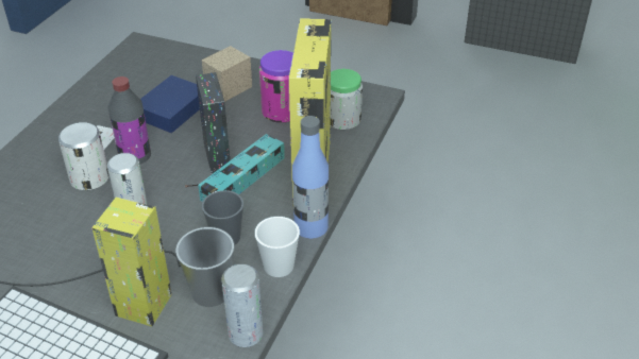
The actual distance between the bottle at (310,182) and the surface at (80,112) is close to 0.63 meters.
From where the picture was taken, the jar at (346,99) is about 1.52 meters away.
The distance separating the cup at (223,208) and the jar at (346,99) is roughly 0.35 meters.
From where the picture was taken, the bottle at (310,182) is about 1.26 meters away.
